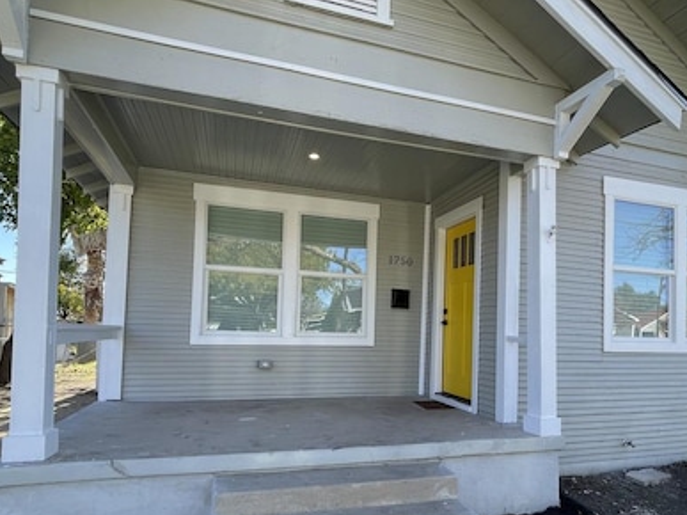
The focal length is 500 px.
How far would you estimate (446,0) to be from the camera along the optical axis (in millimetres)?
3717

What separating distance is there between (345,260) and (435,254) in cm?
105

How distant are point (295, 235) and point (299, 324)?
0.98 meters

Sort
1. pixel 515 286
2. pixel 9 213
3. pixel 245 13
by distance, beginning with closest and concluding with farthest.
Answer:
pixel 245 13 → pixel 515 286 → pixel 9 213

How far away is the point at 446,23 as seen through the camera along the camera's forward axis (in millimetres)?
3697

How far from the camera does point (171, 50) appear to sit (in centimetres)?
322

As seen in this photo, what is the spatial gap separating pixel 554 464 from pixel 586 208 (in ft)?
8.15

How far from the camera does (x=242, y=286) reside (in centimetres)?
550

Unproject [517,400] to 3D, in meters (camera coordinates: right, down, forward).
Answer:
(1.48, 1.21, 3.99)

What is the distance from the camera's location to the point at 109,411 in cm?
439

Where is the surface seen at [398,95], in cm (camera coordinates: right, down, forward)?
(39, -108, 350)

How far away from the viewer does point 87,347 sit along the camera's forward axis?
1528 cm

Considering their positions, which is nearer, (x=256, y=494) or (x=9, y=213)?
(x=256, y=494)

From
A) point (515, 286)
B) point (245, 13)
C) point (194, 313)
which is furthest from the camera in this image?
point (194, 313)

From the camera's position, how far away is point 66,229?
9.71 meters

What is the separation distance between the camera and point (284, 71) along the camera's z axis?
11.0 ft

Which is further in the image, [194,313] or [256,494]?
[194,313]

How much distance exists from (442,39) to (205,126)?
199 centimetres

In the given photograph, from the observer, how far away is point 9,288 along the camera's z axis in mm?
14066

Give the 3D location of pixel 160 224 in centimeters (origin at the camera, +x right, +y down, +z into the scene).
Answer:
(-184, -30, 540)

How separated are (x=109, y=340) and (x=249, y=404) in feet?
4.68

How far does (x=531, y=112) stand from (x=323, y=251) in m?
2.74

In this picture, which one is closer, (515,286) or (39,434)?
(39,434)
